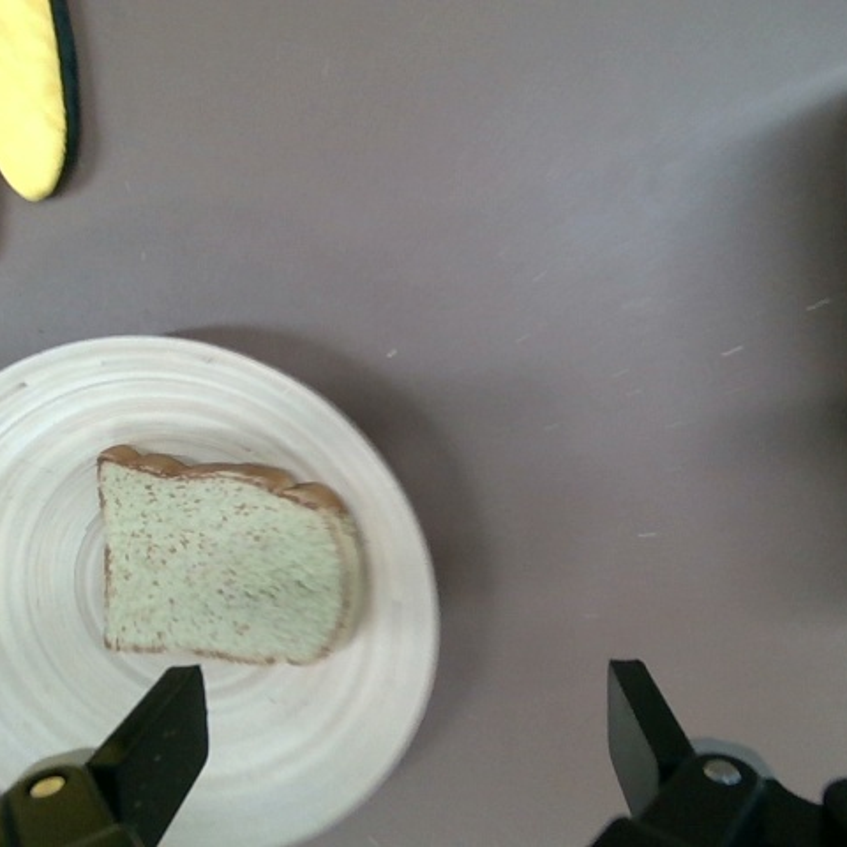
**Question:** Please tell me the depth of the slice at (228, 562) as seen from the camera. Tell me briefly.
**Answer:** The slice at (228, 562) is at a depth of 37.2 centimetres.

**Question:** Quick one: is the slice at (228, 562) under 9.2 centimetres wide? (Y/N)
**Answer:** N

